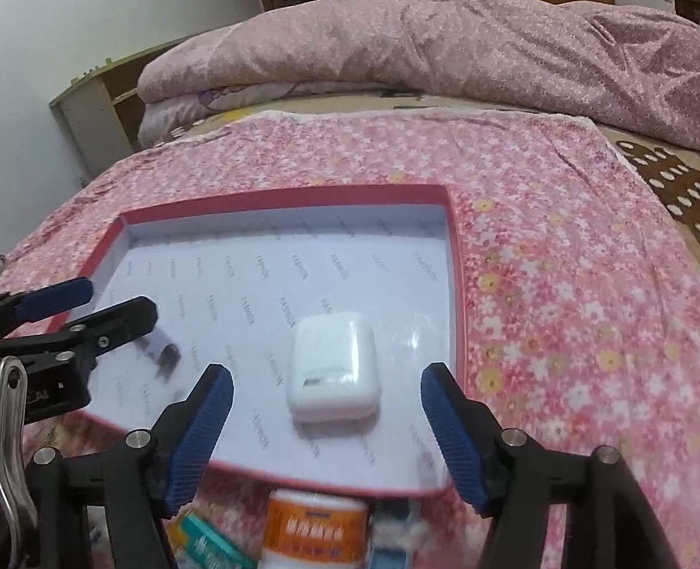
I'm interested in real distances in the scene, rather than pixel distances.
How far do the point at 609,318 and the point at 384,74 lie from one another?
0.559m

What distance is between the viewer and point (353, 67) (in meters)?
0.546

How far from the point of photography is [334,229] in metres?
0.242

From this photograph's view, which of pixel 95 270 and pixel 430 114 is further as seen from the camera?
pixel 430 114

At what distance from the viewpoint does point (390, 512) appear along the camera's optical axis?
11.7 cm

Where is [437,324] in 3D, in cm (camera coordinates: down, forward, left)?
(2.2, 18.3, -4.7)

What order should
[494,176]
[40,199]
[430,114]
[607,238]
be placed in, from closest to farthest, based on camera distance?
[607,238] < [494,176] < [430,114] < [40,199]

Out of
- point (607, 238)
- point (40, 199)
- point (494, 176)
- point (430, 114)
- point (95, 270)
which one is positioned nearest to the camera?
point (607, 238)

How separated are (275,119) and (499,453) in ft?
1.594

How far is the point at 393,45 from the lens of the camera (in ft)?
1.670

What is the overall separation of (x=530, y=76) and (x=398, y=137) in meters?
0.292

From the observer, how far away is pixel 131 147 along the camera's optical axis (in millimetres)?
1177

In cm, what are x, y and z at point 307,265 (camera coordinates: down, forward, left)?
(-1.2, 22.5, 2.8)

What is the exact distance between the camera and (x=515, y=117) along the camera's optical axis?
1.228 ft

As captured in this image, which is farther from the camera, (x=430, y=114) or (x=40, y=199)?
(x=40, y=199)

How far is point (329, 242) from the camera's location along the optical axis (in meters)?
0.235

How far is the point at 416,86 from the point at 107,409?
0.631 meters

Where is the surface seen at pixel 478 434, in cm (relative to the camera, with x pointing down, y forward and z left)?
(3.8, 7.8, -3.3)

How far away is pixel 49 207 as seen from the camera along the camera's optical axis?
3.588 ft

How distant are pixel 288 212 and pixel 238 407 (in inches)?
5.46

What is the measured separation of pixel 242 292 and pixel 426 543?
18.2 centimetres

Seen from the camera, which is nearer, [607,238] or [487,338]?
[487,338]

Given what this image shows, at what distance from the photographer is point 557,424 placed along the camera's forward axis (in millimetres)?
131
